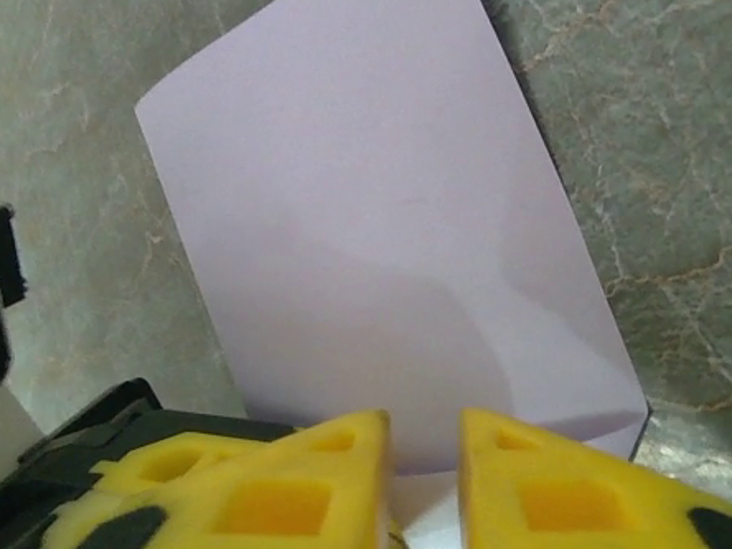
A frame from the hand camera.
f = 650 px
how far sideways is the paper at (389,259) from the tool tip
Answer:
Maybe 0.8 centimeters left.
How far does the arm still need to advance before the fingertips are even with the paper at (389,259)?
Answer:
Around 4.8 centimeters to go.
